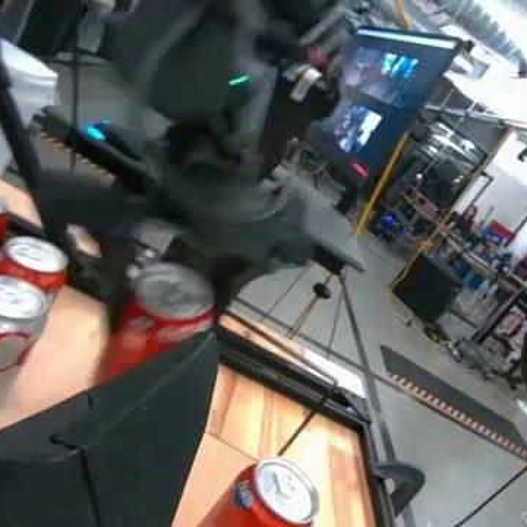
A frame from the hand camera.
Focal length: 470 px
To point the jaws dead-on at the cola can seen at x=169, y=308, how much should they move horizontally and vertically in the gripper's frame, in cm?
left by 12.0 cm and down by 8.2 cm
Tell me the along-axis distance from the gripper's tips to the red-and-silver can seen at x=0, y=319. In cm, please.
23.7 cm
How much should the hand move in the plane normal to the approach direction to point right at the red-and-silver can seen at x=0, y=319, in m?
left by 0.273 m and down by 0.115 m
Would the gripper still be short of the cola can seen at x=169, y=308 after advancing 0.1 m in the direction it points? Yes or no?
yes
